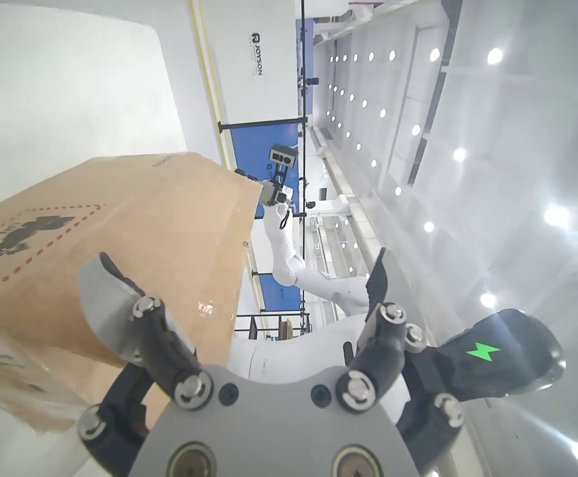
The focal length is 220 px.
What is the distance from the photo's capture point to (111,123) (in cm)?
36.0

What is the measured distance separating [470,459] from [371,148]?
689.3 cm

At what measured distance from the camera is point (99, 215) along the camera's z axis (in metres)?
0.17

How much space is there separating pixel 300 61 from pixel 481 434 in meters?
6.08

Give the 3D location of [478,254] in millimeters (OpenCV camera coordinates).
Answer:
(3474, 197, 3531)

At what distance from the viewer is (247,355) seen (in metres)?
0.59

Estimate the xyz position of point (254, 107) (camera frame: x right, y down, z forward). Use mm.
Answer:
(-271, -1634, 2581)

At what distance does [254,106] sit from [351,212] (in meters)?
4.68

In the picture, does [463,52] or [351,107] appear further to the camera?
[351,107]

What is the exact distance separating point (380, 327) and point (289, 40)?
2.96 meters

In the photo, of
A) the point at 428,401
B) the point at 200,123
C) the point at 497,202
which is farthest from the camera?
the point at 497,202

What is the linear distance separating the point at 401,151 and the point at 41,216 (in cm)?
627.3

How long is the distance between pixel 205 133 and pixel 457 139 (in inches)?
174.85

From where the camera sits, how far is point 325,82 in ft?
21.15

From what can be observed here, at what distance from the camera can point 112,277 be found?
0.08 m

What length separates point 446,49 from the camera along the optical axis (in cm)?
362.9

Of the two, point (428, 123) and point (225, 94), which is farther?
point (428, 123)

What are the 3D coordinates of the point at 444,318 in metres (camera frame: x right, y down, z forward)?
(3.195, 1.439, 3.969)

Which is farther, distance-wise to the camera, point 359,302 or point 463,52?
point 463,52

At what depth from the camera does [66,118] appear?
274 millimetres

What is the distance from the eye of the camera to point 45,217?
167mm

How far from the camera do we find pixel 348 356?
19.32 inches

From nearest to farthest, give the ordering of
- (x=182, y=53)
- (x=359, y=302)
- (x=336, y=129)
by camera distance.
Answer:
(x=359, y=302)
(x=182, y=53)
(x=336, y=129)
